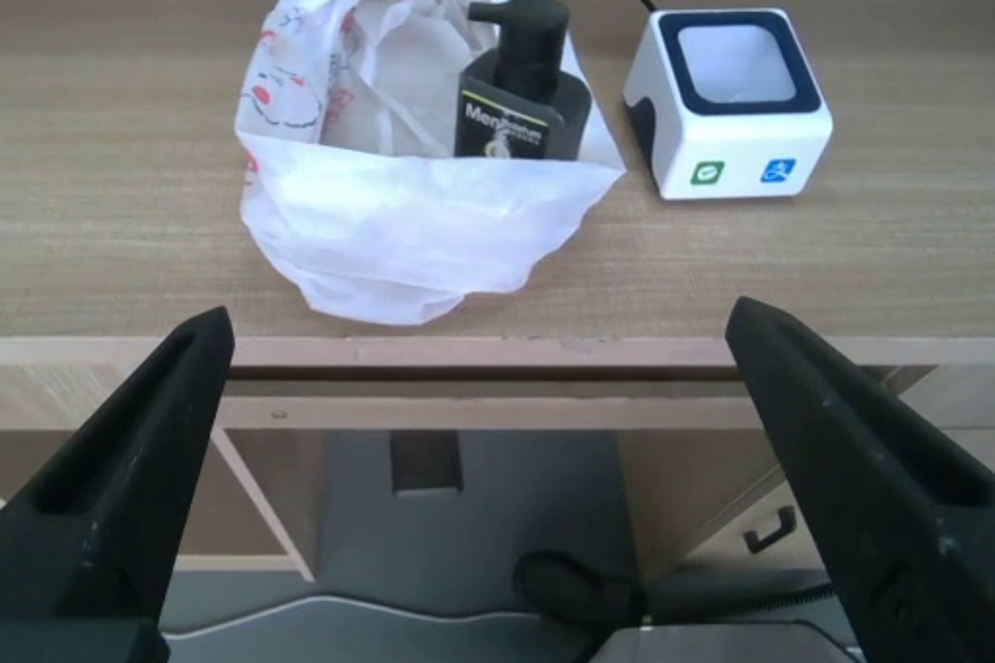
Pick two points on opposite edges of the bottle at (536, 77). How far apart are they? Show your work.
Actual size: about 5.7 cm
Edge pixels: (463, 75), (578, 79)
Apparent size = sqrt((578 - 463)^2 + (79 - 75)^2) = 115 px
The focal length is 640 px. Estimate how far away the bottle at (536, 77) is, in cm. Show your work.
Depth = focal length * actual size / apparent size = 640 * 5.7 / 115 = 31.7 cm
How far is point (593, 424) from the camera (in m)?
0.492
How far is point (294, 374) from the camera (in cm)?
45.9
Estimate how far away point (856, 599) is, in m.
0.090
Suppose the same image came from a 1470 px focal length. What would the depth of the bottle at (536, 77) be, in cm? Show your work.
Depth = focal length * actual size / apparent size = 1470 * 5.7 / 115 = 72.9 cm
